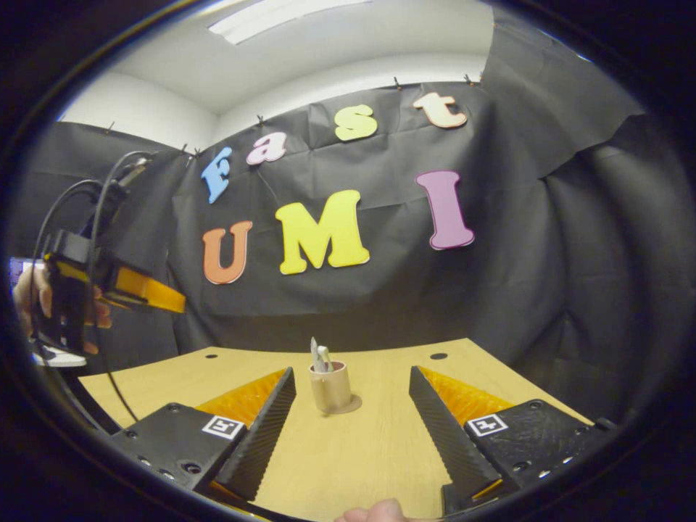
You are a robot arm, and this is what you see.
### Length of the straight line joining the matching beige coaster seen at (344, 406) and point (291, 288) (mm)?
The estimated distance from point (291, 288) to the matching beige coaster seen at (344, 406) is 531 mm.

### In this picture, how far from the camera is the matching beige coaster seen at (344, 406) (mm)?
The distance between the lens and the matching beige coaster seen at (344, 406) is 362 mm.

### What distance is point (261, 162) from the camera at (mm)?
The camera sees point (261, 162) at a depth of 1033 mm.

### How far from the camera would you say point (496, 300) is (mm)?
Looking through the camera, point (496, 300) is about 613 mm away.

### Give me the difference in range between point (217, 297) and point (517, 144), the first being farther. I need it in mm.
Seen from the camera, point (217, 297) lies further off than point (517, 144) by about 318 mm.

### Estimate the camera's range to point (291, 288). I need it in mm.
The range from the camera to point (291, 288) is 812 mm.

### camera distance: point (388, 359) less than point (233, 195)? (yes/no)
yes

